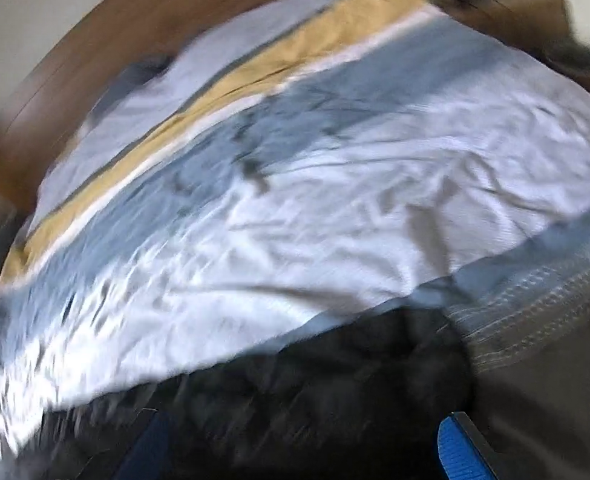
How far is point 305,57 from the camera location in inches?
36.00

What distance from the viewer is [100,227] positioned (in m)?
0.857

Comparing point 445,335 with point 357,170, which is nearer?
point 445,335

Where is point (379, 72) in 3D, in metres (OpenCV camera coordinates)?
(0.161, -0.338, 0.674)

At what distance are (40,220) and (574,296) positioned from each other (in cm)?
153.4

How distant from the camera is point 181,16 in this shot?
110.6cm

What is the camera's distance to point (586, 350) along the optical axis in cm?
22.1

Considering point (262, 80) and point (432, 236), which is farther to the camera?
point (262, 80)

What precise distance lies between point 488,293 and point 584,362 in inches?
4.27

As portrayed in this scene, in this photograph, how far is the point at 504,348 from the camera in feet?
0.843

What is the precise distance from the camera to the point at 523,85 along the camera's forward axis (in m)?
0.456

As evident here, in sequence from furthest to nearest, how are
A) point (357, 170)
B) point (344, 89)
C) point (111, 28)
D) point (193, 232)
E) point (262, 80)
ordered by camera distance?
point (111, 28) → point (262, 80) → point (344, 89) → point (193, 232) → point (357, 170)

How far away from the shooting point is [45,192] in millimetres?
1211

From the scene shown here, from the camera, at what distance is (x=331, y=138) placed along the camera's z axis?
0.578m

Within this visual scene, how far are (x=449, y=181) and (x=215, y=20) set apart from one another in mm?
1114

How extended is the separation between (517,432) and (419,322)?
12.6cm

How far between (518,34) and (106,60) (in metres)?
1.403

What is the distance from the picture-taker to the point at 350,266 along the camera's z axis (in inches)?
15.44

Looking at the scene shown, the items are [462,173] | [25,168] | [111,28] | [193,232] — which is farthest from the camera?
[25,168]

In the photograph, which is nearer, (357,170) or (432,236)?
(432,236)

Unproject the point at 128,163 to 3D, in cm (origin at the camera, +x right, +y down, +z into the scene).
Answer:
(-49.4, -24.7, 102.9)

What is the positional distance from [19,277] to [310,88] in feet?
3.823

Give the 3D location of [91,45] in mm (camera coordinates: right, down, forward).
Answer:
(-741, -762, 1100)
